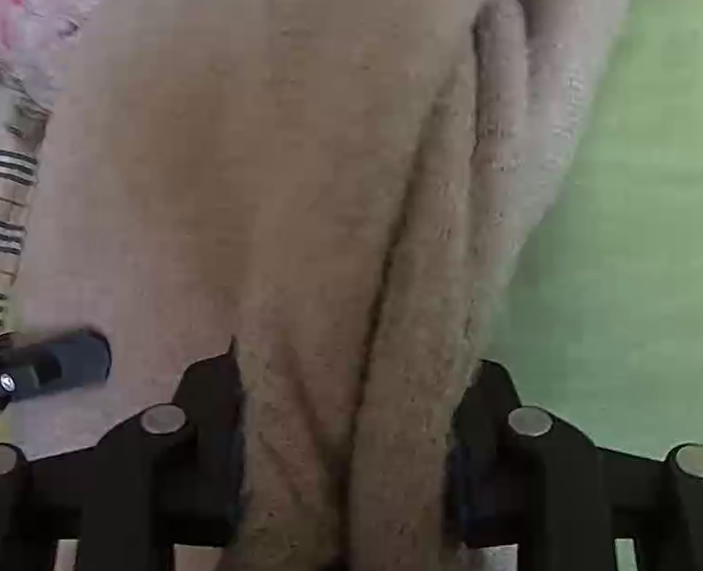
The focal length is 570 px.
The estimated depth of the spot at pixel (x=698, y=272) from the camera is 100 millimeters.
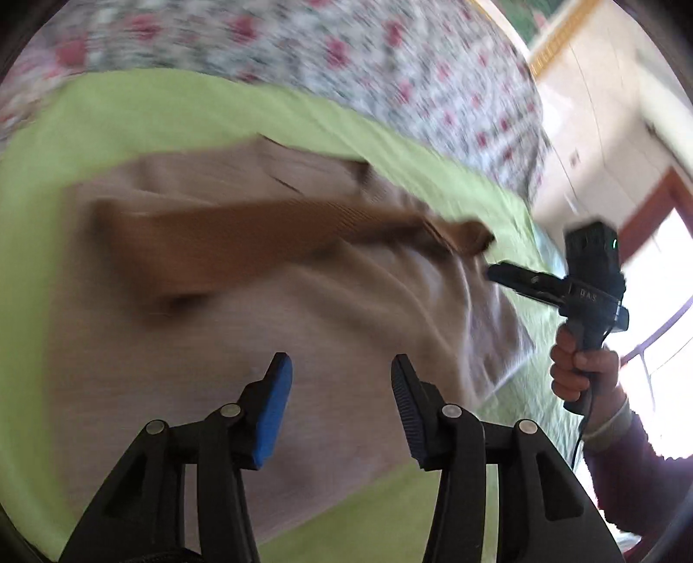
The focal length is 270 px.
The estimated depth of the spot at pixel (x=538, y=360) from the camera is 321 millimeters.
